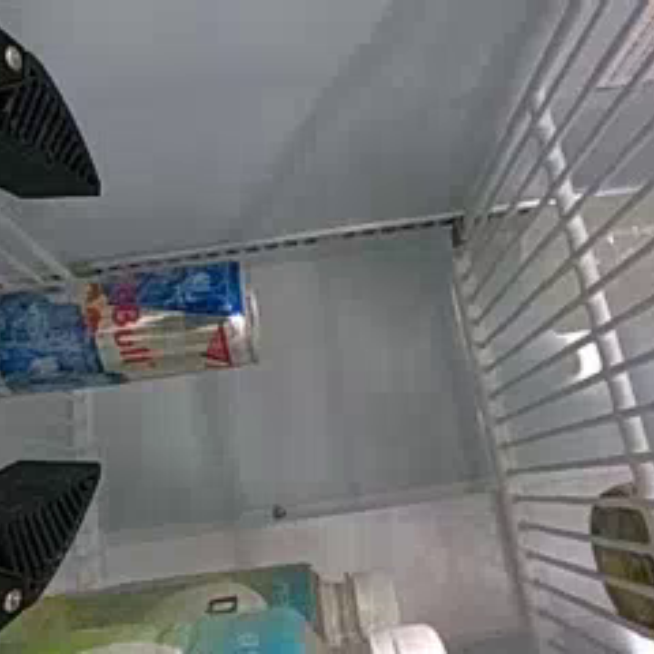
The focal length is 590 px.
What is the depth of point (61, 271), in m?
0.400
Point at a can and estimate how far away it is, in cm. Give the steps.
Pixel: (123, 328)
Endpoints: (102, 276), (117, 384)
Apparent size = √((117 − 102)² + (384 − 276)²) = 109 px
Physical size ≈ 5.2 cm
Distance = focal length × physical size / apparent size = 590 × 5.2 / 109 = 28.1 cm
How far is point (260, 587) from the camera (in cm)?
24.0
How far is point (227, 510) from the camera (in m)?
0.419
